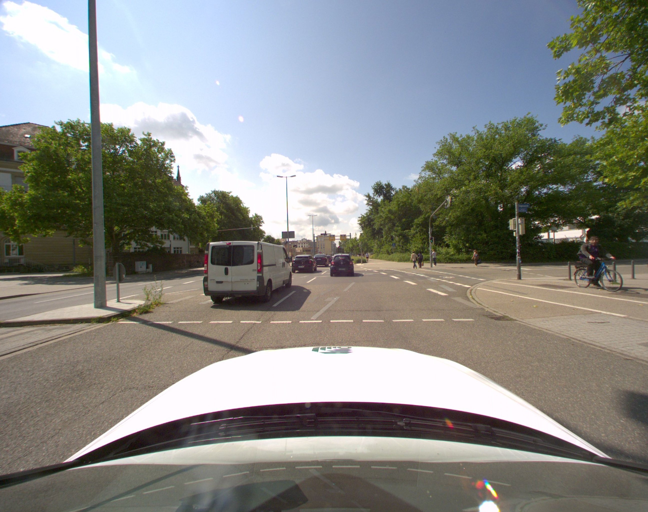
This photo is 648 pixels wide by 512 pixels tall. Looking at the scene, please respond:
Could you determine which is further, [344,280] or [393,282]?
[344,280]

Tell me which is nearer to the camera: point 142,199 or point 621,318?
point 621,318

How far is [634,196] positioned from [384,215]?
105ft

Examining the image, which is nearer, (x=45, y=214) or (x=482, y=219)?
(x=45, y=214)

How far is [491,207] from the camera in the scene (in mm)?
25937

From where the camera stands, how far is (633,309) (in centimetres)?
560

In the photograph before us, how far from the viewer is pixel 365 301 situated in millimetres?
7642

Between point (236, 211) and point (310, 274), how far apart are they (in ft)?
160

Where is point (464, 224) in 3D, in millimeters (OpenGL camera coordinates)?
(19324, 4141, -34342)

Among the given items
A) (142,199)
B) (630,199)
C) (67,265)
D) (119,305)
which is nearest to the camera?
(119,305)

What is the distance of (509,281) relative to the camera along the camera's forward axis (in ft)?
37.6

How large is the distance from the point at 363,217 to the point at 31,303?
5594 cm

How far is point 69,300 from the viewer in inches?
394

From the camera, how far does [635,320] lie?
4918 millimetres

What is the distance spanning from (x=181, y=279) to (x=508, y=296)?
21042 millimetres

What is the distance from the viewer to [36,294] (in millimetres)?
12847

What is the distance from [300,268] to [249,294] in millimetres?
13126

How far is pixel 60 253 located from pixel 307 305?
1773 inches

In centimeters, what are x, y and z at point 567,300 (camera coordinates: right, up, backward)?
(689, -130, -699)

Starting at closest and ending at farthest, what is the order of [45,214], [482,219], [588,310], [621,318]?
[621,318] < [588,310] < [45,214] < [482,219]

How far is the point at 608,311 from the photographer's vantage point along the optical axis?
18.6 ft

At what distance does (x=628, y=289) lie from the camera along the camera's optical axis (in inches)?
303

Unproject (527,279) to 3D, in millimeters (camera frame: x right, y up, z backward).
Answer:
(9738, -1208, -11848)
